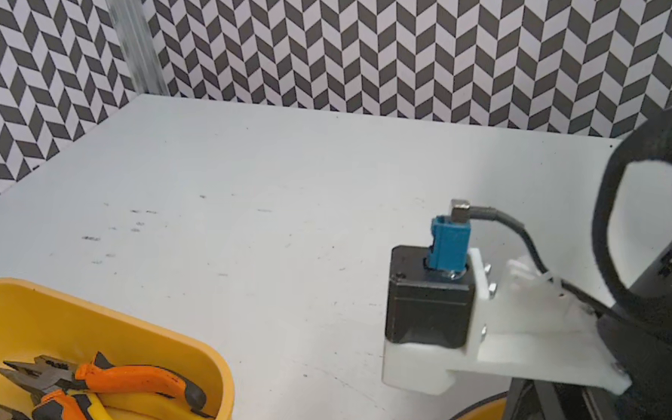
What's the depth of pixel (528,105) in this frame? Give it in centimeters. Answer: That's 67.2 cm.
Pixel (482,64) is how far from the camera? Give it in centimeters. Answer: Estimated at 67.3 cm.
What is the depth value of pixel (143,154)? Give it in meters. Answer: Estimated at 0.656 m.
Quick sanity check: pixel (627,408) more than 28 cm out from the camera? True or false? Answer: False.
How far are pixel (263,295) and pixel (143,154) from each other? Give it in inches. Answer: Around 12.6 in, point to point.
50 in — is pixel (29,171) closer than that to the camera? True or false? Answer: True.
